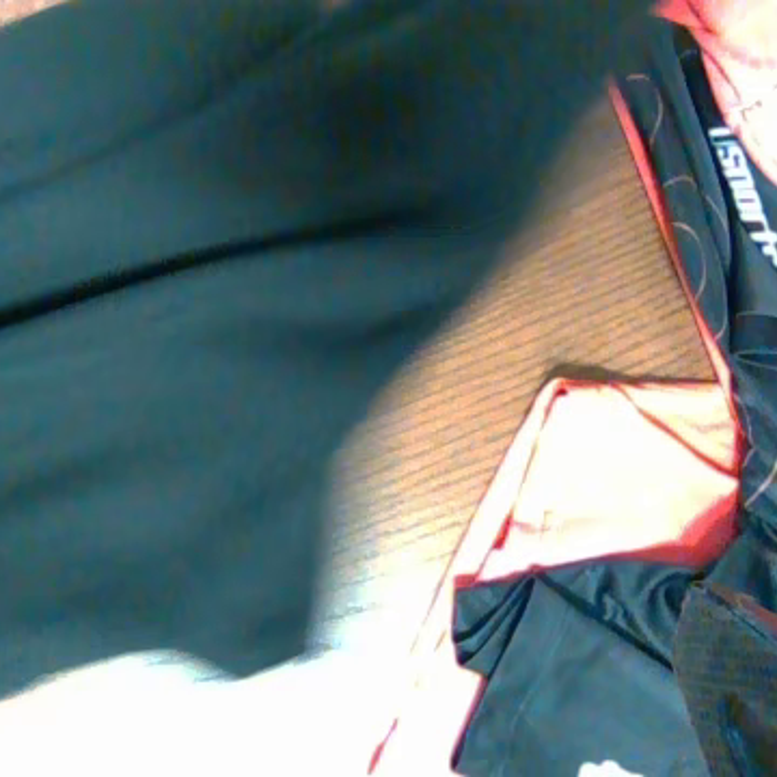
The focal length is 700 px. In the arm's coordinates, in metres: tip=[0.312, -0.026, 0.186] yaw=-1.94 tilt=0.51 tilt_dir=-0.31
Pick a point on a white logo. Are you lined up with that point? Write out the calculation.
White logo: pixel (728, 150)
Spot straight below the gripper: (343, 508)
Gap right in the image ≈ 0.147 m
Gap up in the image ≈ 0.138 m
Image right, in the arm's axes = (cos(yaw), sin(yaw)) = (cos(-1.94), sin(-1.94)) = (-0.361, -0.933)
Image up, in the arm's axes = (-sin(yaw), cos(yaw)) = (0.933, -0.361)
Move = gap right * image right + gap up * image up = 0.147 * (-0.361, -0.933) + 0.138 * (0.933, -0.361) = (0.076, -0.187) m
New position = tip + move = (0.312, -0.026) + (0.076, -0.187) = (0.388, -0.213) m
Length of the move = sqrt(0.076^2 + (-0.187)^2) = 0.202 m
Lined up (within 0.02 m)? 0.202 >= 0.02, so no
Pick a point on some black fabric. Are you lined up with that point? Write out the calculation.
Black fabric: pixel (33, 335)
Spot straight below the gripper: (343, 508)
Gap right in the image ≈ -0.133 m
Gap up in the image ≈ 0.071 m
Image right, in the arm's axes = (cos(yaw), sin(yaw)) = (cos(-1.94), sin(-1.94)) = (-0.361, -0.933)
Image up, in the arm's axes = (-sin(yaw), cos(yaw)) = (0.933, -0.361)
Move = gap right * image right + gap up * image up = -0.133 * (-0.361, -0.933) + 0.071 * (0.933, -0.361) = (0.114, 0.098) m
New position = tip + move = (0.312, -0.026) + (0.114, 0.098) = (0.426, 0.072) m
Length of the move = sqrt(0.114^2 + 0.098^2) = 0.150 m
Lined up (within 0.02 m)? 0.150 >= 0.02, so no
